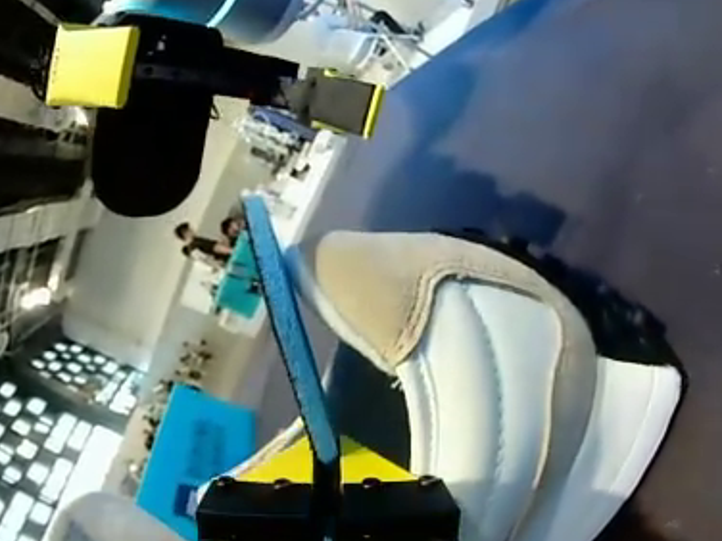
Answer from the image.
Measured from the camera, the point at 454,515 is 6.7 centimeters away.
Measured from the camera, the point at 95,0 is 359.7 centimeters away.
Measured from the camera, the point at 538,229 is 20.0 centimeters away.
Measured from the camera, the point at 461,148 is 32.5 centimeters away.
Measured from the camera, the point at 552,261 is 18.1 centimeters away.
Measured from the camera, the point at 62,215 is 551.0 centimeters away.
